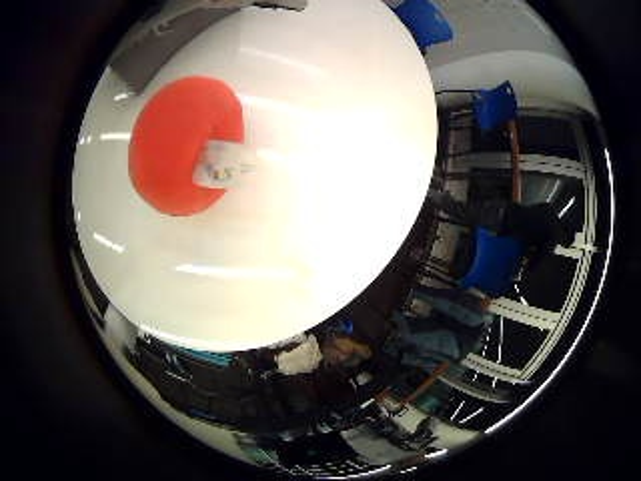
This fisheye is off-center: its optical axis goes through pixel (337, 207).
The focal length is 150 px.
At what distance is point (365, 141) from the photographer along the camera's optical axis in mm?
231

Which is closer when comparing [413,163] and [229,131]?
[229,131]

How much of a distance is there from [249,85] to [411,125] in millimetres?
315

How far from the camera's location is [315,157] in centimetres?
19.5

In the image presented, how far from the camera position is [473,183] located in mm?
1714

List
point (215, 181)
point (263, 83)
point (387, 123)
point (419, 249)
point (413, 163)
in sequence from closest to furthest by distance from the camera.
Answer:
point (215, 181)
point (263, 83)
point (387, 123)
point (413, 163)
point (419, 249)

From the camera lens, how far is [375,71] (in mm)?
219

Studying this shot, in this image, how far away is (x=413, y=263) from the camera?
1.80 meters

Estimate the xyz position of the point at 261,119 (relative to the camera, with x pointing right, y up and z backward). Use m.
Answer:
(-0.094, 0.105, -0.153)

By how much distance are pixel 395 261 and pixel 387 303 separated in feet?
2.10

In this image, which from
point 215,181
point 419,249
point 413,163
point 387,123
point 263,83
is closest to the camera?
point 215,181

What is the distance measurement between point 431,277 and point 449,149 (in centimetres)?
216.3

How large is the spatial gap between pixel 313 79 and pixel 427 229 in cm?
219.7

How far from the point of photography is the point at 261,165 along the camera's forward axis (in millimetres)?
166

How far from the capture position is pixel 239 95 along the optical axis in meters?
0.13

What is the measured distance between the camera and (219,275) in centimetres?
15.1

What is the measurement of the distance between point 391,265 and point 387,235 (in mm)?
1458

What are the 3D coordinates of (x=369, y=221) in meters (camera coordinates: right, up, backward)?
(0.055, -0.029, -0.258)

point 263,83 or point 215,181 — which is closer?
point 215,181

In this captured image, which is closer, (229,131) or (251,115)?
(229,131)

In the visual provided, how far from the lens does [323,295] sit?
0.23m

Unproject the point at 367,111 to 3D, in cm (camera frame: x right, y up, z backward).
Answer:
(4.9, 15.9, -22.4)

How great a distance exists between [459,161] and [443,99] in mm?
1152
